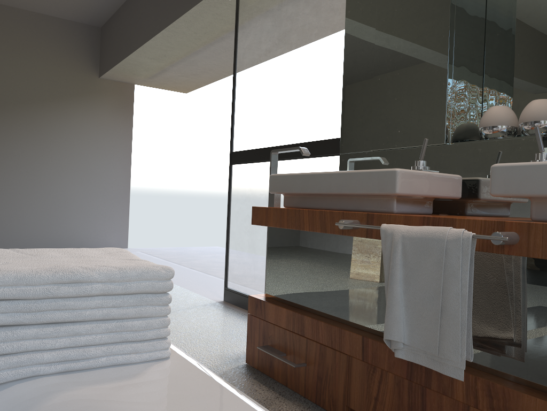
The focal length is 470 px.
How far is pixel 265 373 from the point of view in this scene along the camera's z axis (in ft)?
6.57

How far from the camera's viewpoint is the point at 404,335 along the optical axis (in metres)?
1.28

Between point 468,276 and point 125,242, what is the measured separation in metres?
6.10

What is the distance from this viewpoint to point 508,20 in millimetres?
1885

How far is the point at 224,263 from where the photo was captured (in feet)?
18.0

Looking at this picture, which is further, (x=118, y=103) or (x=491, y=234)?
(x=118, y=103)

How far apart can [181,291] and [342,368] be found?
233cm

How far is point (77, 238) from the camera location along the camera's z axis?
6.32m

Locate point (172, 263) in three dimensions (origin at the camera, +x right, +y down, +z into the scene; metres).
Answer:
(-1.14, 0.70, 5.31)

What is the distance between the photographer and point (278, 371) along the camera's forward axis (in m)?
1.92

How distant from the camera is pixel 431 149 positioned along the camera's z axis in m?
1.91

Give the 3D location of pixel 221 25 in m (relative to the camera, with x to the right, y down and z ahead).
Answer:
(-0.47, -1.59, 4.31)

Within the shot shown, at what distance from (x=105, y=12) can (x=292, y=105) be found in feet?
8.80

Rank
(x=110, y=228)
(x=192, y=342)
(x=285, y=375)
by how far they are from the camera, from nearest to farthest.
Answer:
(x=285, y=375), (x=192, y=342), (x=110, y=228)

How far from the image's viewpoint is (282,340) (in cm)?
191

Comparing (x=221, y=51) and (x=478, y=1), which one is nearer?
(x=478, y=1)

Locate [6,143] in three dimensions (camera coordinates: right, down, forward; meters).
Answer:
(-3.28, -0.71, 5.83)

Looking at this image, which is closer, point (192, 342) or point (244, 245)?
point (192, 342)

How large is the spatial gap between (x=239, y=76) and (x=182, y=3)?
6.60 feet

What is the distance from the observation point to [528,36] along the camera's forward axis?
5.96 ft

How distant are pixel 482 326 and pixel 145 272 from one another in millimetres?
980

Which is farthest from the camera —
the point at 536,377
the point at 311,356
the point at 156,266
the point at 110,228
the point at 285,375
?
the point at 110,228

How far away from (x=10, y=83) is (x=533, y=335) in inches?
249
